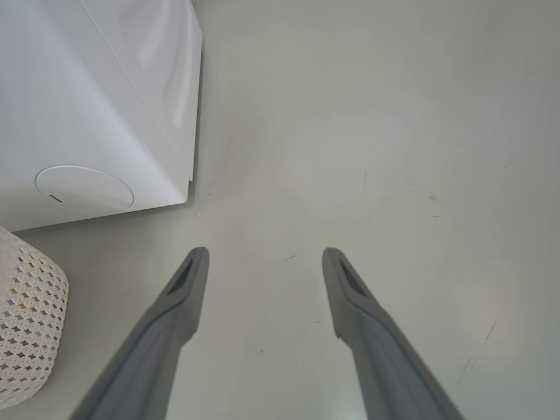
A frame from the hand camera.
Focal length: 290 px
> the point at x=350, y=28 vs the point at x=435, y=151, which is further away
Options: the point at x=435, y=151 | the point at x=350, y=28
the point at x=350, y=28
> The point at x=442, y=81 or the point at x=550, y=142: which one is farther away from the camera?
Options: the point at x=550, y=142 | the point at x=442, y=81
the point at x=442, y=81
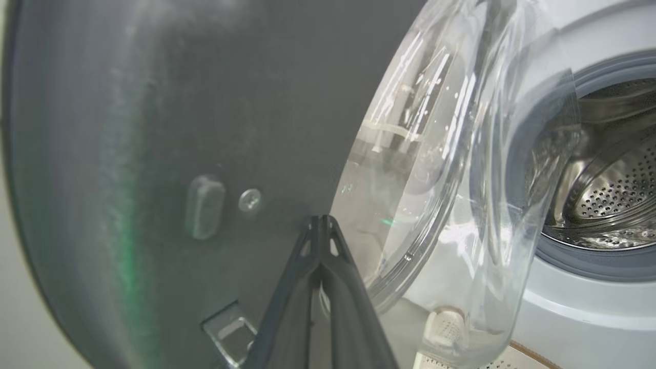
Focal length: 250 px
> the point at x=602, y=170 vs the point at x=573, y=270, which is further away
Options: the point at x=573, y=270 | the point at x=602, y=170
the point at x=602, y=170
> The point at x=590, y=85 or the point at x=605, y=126: which one is farther away from the camera?
Options: the point at x=590, y=85 | the point at x=605, y=126
the point at x=605, y=126
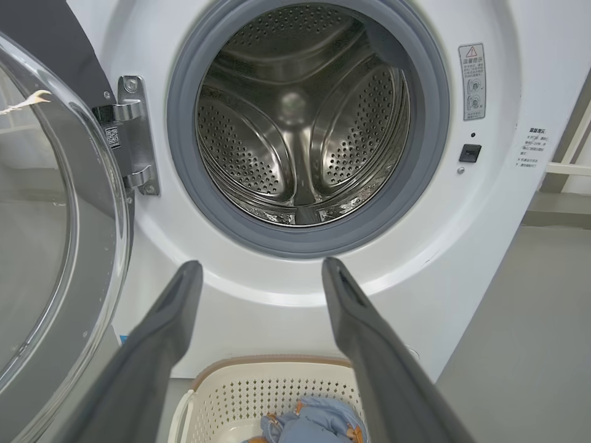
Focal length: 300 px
> the point at x=494, y=155 vs the point at x=583, y=407, which is further away
Options: the point at x=494, y=155 | the point at x=583, y=407
the point at x=583, y=407
> The point at x=464, y=300 or the point at x=196, y=85: which one is farther away from the camera?
Options: the point at x=464, y=300 | the point at x=196, y=85
the point at x=464, y=300
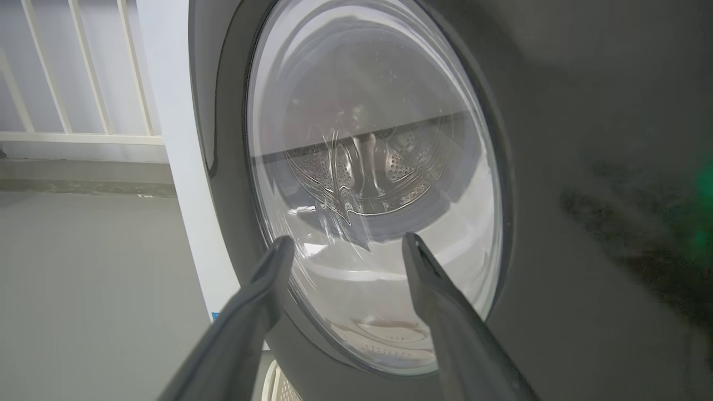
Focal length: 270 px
> the point at x=202, y=275 vs the point at x=156, y=146, which is further away
Options: the point at x=156, y=146 | the point at x=202, y=275
the point at x=156, y=146
> The point at x=130, y=192 or the point at x=187, y=337: which one is farther away from the camera?
Options: the point at x=187, y=337 | the point at x=130, y=192
the point at x=130, y=192
